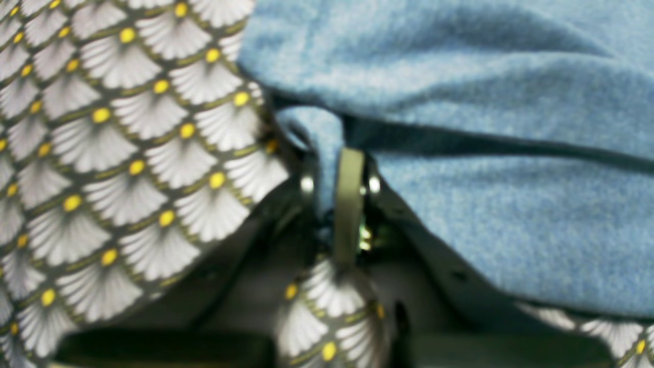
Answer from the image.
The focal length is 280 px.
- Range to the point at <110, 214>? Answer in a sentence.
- The point at <110, 214> lies at roughly 12.1 cm from the camera.
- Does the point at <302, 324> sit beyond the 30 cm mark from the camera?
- no
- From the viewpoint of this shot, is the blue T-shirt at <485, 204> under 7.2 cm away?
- no
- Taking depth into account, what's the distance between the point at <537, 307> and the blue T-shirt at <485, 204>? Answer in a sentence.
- The distance from the point at <537, 307> to the blue T-shirt at <485, 204> is 4.3 cm.
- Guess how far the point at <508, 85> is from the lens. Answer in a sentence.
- The distance from the camera to the point at <508, 85> is 10.3 cm.
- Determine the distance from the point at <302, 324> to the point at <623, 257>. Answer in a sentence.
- The actual distance between the point at <302, 324> and the point at <623, 257> is close to 12.2 cm.
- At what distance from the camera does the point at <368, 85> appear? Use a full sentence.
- The camera's distance to the point at <368, 85> comes out to 10.5 cm.
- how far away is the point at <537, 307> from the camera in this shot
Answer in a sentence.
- The photo places the point at <537, 307> at a depth of 10.3 cm.
